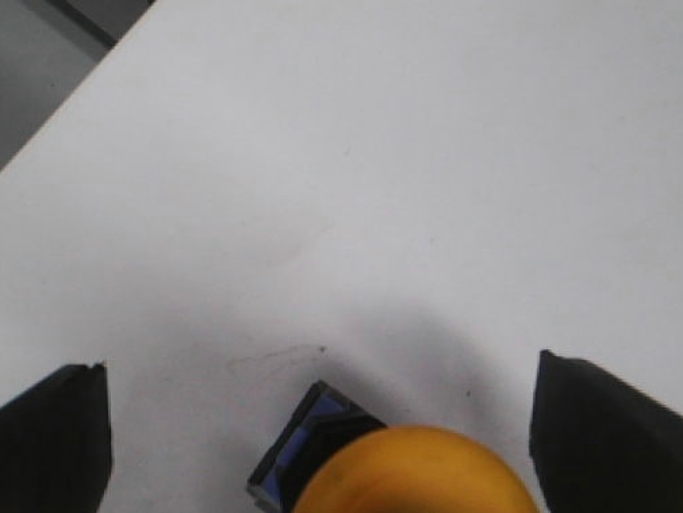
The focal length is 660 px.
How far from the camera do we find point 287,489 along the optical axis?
143mm

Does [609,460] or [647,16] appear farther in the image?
[647,16]

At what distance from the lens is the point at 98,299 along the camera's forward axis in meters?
0.166

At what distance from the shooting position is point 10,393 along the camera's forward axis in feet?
0.526

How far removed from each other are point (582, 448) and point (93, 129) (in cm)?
13.7

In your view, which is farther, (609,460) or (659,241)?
(659,241)

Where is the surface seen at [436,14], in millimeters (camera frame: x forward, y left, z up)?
(191, -27, 69)

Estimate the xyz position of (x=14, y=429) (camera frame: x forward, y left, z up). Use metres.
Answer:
(0.085, 0.042, -0.022)

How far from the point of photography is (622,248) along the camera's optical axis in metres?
0.191

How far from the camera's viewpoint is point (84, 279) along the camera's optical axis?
16.6cm

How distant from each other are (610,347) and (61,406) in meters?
0.146

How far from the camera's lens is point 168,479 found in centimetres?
16.3

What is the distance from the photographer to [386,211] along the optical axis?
0.595ft

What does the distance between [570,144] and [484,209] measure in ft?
0.106

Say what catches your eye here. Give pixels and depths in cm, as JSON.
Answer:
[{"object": "white table", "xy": [430, 160], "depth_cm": 18.5}]

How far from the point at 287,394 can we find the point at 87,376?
0.243 feet

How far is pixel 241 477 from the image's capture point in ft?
0.546

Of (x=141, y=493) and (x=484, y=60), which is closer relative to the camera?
(x=141, y=493)
